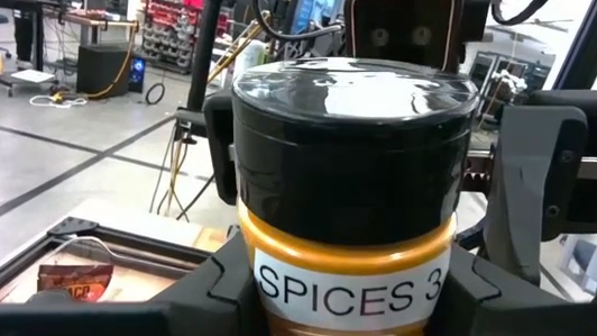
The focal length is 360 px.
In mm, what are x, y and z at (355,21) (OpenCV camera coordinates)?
(26, -66, 164)

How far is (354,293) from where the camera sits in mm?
58

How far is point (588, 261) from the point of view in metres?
1.887

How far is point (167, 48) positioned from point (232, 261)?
582.1 cm

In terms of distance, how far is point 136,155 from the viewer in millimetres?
3162

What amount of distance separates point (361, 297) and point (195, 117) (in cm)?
108.0

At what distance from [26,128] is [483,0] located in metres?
3.875

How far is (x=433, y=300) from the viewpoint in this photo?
65 millimetres

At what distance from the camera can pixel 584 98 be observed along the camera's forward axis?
0.138 metres

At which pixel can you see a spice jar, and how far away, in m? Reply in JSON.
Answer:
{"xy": [347, 199], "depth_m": 0.052}

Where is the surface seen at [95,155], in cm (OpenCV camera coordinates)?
(-167.7, -10.3, 299.2)

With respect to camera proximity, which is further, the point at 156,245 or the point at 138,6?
the point at 138,6

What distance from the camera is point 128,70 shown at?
459.6 cm

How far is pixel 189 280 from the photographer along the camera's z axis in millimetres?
65

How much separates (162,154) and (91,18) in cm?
214.9

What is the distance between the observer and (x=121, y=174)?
2.811 meters

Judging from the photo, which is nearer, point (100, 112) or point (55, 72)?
point (100, 112)

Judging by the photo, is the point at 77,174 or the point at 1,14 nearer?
the point at 77,174
